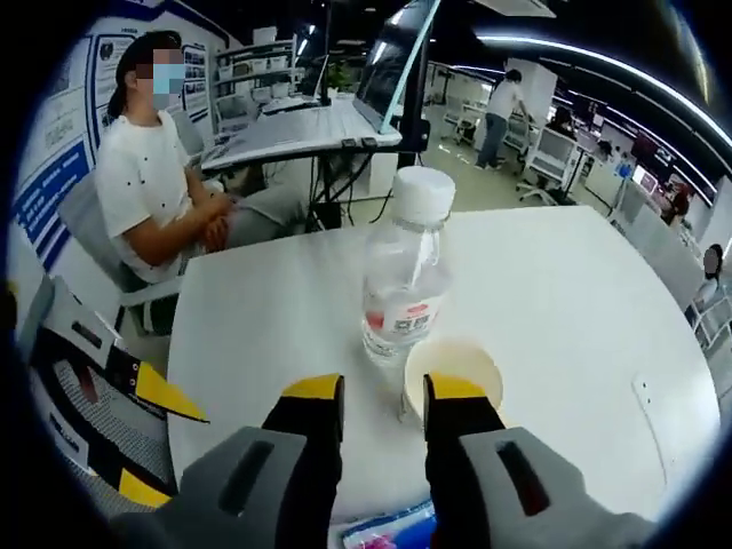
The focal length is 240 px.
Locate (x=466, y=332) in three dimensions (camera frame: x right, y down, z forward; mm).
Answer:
(101, 73, 253)

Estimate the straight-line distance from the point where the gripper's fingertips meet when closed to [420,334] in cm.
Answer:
5.5

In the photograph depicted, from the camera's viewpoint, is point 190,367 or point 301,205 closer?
point 190,367

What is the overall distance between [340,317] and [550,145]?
2774 mm

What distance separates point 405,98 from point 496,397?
45.6 centimetres

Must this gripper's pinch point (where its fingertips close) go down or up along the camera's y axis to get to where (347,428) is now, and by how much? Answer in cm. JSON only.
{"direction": "down", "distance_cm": 8.3}

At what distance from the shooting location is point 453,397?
3.16 inches

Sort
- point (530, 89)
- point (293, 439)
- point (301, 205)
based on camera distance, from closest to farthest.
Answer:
point (293, 439) < point (301, 205) < point (530, 89)

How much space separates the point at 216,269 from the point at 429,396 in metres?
0.331

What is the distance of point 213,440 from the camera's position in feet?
0.460

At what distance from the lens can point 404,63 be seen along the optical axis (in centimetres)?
21.2

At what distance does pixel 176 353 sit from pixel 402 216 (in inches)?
11.18

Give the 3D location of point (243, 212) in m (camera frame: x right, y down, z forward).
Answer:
(-0.393, -0.164, 0.623)

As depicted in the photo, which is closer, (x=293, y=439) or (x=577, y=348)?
(x=293, y=439)

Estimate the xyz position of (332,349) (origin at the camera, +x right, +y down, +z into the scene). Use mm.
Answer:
(-44, 82, 230)

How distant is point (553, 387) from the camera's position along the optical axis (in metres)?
0.197

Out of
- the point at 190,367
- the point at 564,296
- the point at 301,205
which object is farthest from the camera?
the point at 301,205

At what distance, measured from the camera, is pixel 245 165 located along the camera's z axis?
25.1 centimetres

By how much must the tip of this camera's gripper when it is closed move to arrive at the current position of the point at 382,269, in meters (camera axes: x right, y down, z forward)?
(-0.008, -0.054, 0.016)

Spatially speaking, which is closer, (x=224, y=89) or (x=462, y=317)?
(x=462, y=317)

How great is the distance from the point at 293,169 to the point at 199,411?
62.32 inches

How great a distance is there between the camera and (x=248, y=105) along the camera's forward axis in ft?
8.576

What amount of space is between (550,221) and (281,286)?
1.952ft

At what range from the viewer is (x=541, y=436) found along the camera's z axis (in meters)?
0.158

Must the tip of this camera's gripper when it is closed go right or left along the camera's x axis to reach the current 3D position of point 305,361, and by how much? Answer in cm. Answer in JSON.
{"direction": "left", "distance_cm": 8.0}

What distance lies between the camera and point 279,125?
34.7 cm

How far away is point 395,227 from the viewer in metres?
0.134
